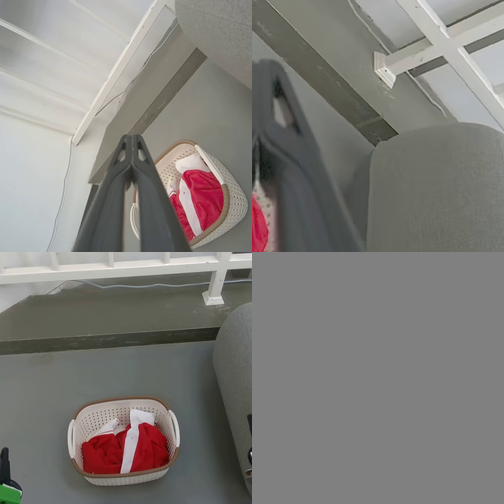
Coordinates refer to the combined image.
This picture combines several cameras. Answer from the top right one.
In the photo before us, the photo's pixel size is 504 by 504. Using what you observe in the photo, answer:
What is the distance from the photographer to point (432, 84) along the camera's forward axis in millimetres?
1330

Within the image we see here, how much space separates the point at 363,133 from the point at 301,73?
219mm

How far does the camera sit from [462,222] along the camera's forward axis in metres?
0.642

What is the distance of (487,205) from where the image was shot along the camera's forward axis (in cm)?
65.4

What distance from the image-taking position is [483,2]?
44.71 inches

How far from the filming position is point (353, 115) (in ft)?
3.194

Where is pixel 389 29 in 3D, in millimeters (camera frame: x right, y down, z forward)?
(36, -265, 1203)

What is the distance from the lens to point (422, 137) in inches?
30.57

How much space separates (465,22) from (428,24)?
90 millimetres

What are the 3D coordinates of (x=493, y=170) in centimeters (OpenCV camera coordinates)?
(15.5, 5.9, 69.3)

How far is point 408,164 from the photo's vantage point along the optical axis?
29.49 inches

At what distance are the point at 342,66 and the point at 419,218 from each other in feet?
1.205

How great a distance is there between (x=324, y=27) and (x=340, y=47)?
5.7 centimetres

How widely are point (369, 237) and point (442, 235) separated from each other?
4.46 inches

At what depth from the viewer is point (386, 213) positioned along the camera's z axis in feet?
2.313

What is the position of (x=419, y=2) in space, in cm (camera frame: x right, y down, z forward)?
(8.7, -25.4, 90.8)

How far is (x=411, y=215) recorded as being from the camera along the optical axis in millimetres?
682
